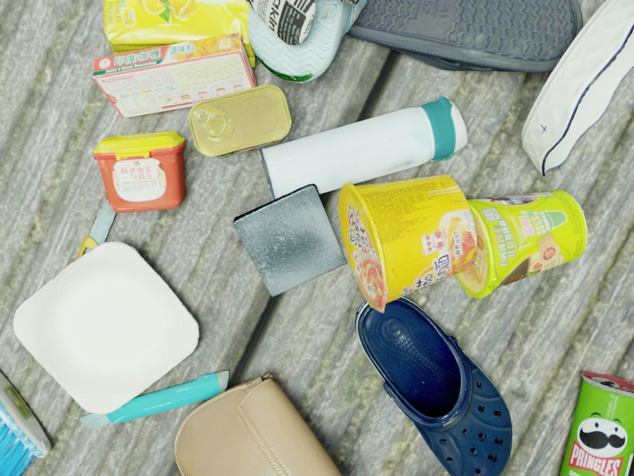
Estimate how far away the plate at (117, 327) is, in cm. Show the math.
Edge pixels: (49, 373), (165, 281)
Actual size ≈ 16.7 cm
Size in the image = √((165 - 49)² + (373 - 281)²) = 148 px
Focal length ≈ 610 px
Distance from the camera = focal length × actual size / size in the image = 610 × 16.7 / 148 = 68.8 cm
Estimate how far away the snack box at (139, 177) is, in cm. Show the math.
Edge pixels: (94, 159), (183, 159)
Actual size ≈ 9.7 cm
Size in the image = 183 - 94 = 89 px
Distance from the camera = focal length × actual size / size in the image = 610 × 9.7 / 89 = 66.5 cm
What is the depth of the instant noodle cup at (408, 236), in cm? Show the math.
Edge pixels: (341, 234), (477, 234)
Actual size ≈ 14.5 cm
Size in the image = 477 - 341 = 136 px
Distance from the camera = focal length × actual size / size in the image = 610 × 14.5 / 136 = 65.0 cm
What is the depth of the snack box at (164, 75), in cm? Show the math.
Edge pixels: (101, 89), (249, 63)
Actual size ≈ 15.9 cm
Size in the image = √((249 - 101)² + (89 - 63)²) = 150 px
Distance from the camera = focal length × actual size / size in the image = 610 × 15.9 / 150 = 64.7 cm
